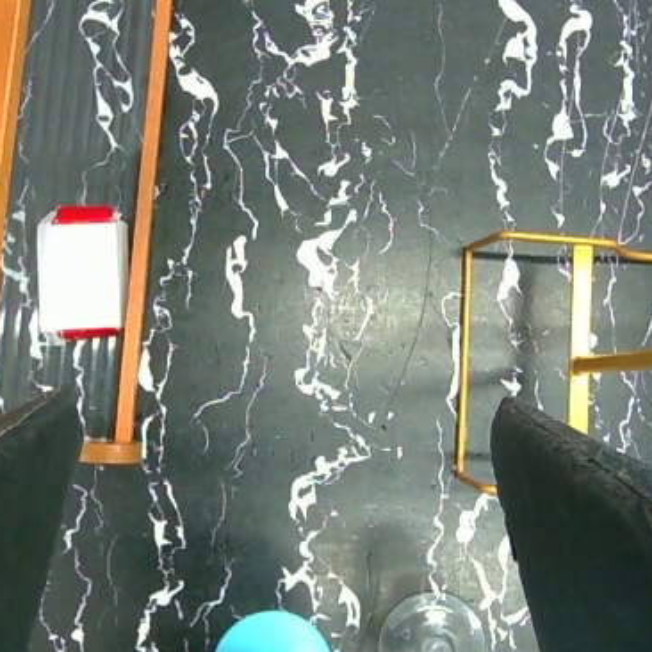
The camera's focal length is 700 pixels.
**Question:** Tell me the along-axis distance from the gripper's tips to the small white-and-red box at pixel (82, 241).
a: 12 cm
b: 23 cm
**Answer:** b

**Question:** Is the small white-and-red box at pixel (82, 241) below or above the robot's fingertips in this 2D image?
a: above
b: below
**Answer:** a

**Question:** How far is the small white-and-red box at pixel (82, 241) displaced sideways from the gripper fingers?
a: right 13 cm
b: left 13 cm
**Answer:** b

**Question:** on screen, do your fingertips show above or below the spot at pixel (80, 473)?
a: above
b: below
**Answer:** a

